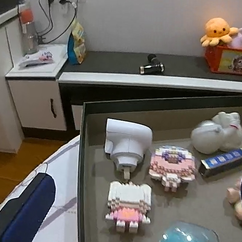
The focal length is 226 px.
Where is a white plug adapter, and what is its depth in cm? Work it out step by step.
Location: (128, 141)
Endpoints: (121, 172), (130, 122)
Apparent size = √((130 - 121)² + (172 - 122)²) = 51 px
Actual size ≈ 5.9 cm
Depth = focal length × actual size / apparent size = 226 × 5.9 / 51 = 26.1 cm
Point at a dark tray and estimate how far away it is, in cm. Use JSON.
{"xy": [82, 162], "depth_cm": 22.5}
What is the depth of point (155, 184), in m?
0.255
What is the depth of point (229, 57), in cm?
114.3
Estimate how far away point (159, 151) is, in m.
0.265
